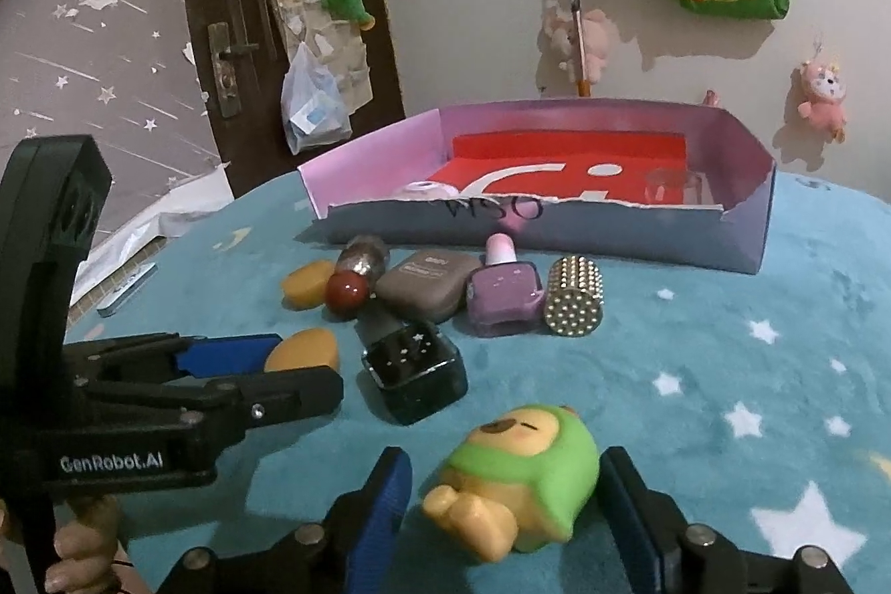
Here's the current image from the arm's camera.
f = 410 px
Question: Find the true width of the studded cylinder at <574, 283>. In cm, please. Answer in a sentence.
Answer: A gripper closing on the studded cylinder at <574, 283> needs an opening of about 2.4cm.

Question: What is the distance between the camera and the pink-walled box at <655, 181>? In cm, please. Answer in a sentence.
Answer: Measured from the camera, the pink-walled box at <655, 181> is 31.6cm away.

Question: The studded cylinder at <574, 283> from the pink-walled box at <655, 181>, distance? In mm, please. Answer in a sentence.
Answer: The distance separating the studded cylinder at <574, 283> and the pink-walled box at <655, 181> is roughly 213mm.

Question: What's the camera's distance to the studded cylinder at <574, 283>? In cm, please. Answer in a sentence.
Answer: The distance from the camera to the studded cylinder at <574, 283> is 17.1cm.

